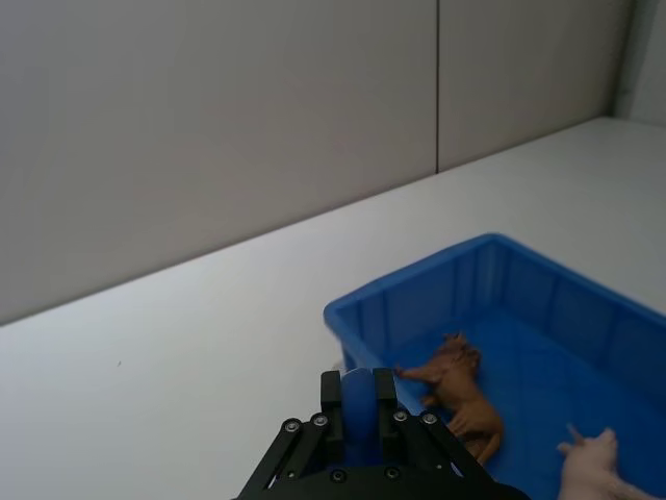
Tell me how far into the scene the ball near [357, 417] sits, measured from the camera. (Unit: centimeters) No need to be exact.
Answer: 16
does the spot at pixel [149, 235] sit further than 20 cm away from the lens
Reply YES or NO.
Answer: YES
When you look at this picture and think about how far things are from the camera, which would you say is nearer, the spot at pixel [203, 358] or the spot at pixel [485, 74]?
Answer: spot at pixel [203, 358]
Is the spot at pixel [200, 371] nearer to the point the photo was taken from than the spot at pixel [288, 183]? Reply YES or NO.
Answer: YES
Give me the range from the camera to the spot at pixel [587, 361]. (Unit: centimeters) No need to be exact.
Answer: 30
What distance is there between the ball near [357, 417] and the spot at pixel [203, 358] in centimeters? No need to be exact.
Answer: 23
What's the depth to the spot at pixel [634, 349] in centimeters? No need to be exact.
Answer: 27
